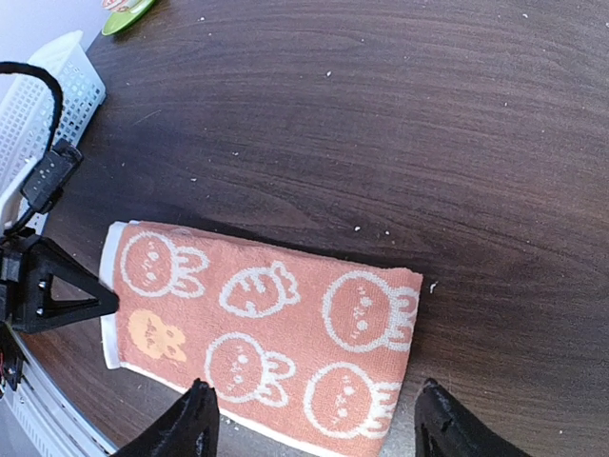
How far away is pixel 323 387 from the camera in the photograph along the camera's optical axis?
18.4 centimetres

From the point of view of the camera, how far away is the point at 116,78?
0.406 meters

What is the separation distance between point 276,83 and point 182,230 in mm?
165

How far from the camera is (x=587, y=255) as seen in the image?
16.9 cm

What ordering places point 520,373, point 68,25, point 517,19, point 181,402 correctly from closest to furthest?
point 181,402, point 520,373, point 517,19, point 68,25

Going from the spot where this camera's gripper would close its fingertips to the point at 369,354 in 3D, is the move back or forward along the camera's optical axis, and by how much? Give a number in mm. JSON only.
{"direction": "forward", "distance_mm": 88}

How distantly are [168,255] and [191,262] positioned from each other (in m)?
0.021

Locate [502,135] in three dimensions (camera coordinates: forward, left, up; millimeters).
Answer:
(213, -150, 70)

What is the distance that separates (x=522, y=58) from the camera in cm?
22.3

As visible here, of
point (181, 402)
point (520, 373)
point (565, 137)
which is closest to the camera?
point (181, 402)

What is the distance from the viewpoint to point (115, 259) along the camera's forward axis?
233mm

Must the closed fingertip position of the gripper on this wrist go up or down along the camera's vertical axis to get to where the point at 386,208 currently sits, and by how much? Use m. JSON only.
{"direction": "up", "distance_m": 0.067}

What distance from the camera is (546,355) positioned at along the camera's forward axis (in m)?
0.162

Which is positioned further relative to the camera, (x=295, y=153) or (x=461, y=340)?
(x=295, y=153)

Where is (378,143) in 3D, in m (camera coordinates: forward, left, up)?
(0.242, -0.054, 0.065)

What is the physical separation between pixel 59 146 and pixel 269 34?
0.253 m

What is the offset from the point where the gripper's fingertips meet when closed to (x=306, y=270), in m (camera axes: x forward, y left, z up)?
(0.115, 0.003, 0.026)

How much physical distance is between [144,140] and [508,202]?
0.367 m

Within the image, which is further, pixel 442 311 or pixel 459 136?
pixel 459 136

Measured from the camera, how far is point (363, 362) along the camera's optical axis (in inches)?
7.10

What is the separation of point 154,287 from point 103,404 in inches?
6.60

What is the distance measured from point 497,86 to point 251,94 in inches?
8.99

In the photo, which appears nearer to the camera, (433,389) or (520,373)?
(433,389)

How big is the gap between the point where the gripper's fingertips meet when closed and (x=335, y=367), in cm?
9.9

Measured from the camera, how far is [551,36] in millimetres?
220

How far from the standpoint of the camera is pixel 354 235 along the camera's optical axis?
227 mm

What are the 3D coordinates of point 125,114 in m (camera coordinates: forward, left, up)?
(0.362, 0.244, 0.148)
